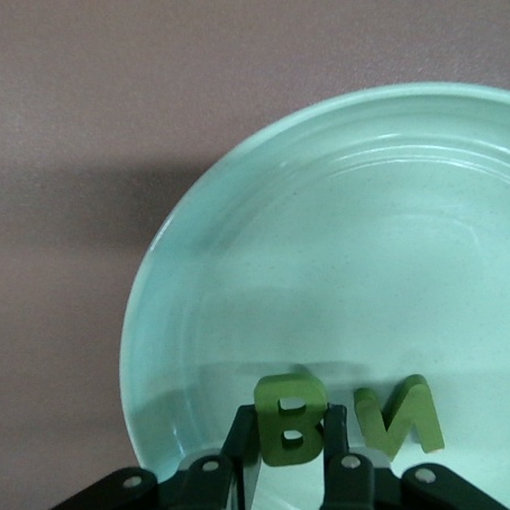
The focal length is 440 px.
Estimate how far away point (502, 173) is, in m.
0.143
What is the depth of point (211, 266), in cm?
15.1
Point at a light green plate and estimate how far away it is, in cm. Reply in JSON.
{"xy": [457, 235], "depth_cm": 15.1}
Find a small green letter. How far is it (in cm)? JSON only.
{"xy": [290, 401], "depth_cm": 15.6}
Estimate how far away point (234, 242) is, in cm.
15.0
